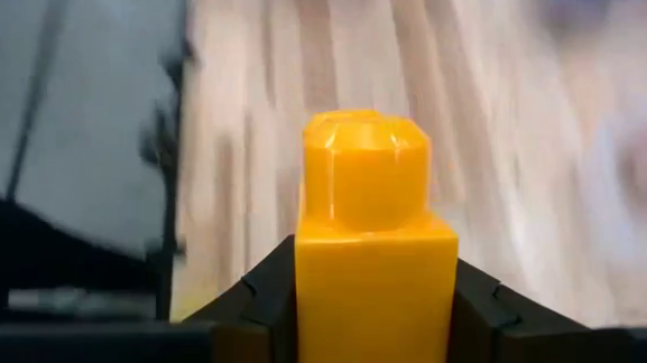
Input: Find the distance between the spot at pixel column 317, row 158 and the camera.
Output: 71 millimeters.
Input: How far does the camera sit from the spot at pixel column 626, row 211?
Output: 363 millimeters.
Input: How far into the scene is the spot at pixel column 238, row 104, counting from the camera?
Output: 535 millimeters.
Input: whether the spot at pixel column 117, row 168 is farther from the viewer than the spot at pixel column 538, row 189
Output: Yes.
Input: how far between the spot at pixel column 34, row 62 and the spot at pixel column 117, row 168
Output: 1026 millimeters.
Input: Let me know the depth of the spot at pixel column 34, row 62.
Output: 2083 millimeters.
